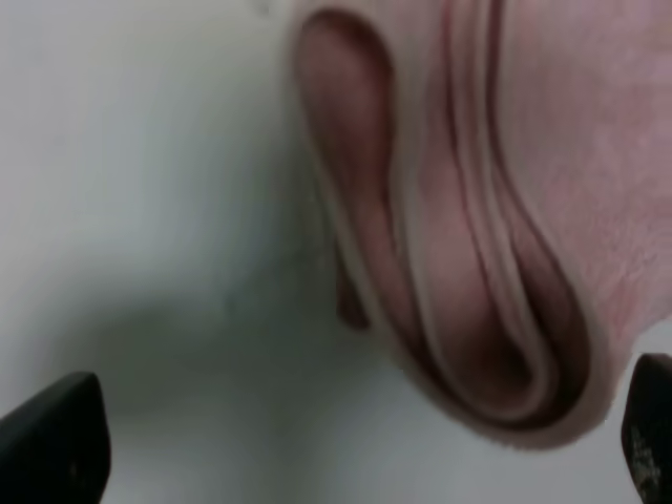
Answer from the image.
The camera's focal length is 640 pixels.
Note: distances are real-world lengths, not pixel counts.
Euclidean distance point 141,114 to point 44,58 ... 0.027 metres
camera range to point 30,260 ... 0.167 metres
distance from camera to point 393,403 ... 0.241 metres
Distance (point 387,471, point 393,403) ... 0.028 metres
